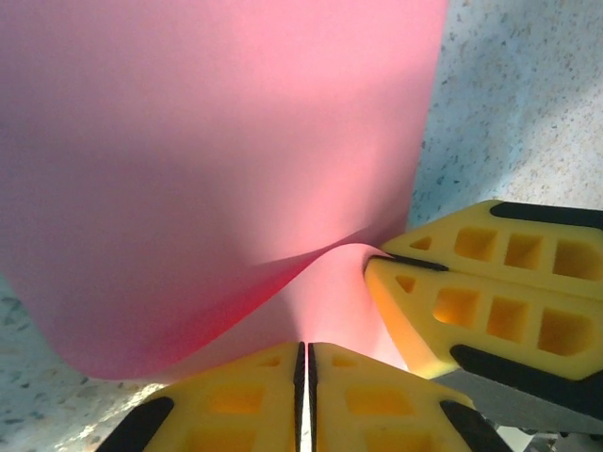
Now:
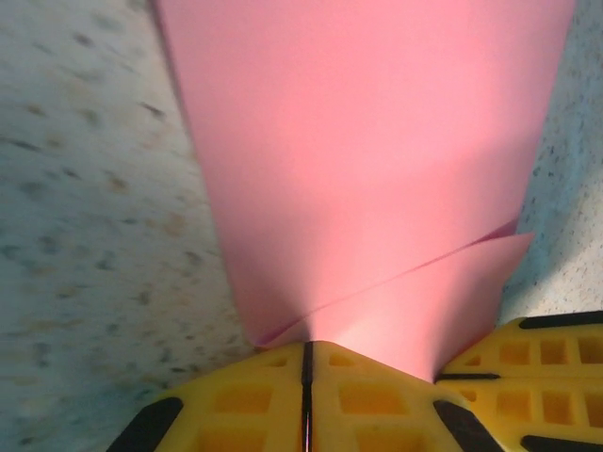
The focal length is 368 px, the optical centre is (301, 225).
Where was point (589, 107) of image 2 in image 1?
[493, 116]
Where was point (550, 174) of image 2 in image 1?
[456, 182]
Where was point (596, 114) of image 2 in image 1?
[501, 122]
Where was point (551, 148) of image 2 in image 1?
[455, 157]
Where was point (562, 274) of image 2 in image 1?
hidden
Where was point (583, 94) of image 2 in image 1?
[486, 104]
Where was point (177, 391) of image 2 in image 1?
on the gripper
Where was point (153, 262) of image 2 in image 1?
out of view
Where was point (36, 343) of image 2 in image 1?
out of view
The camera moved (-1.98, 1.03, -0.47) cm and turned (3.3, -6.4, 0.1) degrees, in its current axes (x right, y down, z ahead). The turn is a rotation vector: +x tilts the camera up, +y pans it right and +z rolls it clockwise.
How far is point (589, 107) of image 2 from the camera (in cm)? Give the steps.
In image 1: (493, 116)
Lens distortion: small
Corrected for the turn = (493, 116) rotated by (-3.3, 6.4, -0.1) degrees = (545, 132)
Disparity in x = 545 - 589 = -44 px
Pixels from centre = 545 - 301 = 244 px
Depth = (focal length × move right - pixels from centre × move ahead) / disparity = (368 × (-1.98) - 244 × (-0.47)) / (-44) = (-728.64 - (-114.68)) / (-44) = -613.96 / (-44) = 14.0 cm
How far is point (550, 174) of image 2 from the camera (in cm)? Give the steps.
In image 1: (456, 182)
Lens distortion: small
Corrected for the turn = (456, 182) rotated by (-3.3, 6.4, -0.1) degrees = (506, 201)
Disparity in x = 506 - 550 = -44 px
Pixels from centre = 506 - 301 = 205 px
Depth = (focal length × move right - pixels from centre × move ahead) / disparity = (368 × (-1.98) - 205 × (-0.47)) / (-44) = (-728.64 - (-96.35)) / (-44) = -632.29 / (-44) = 14.4 cm
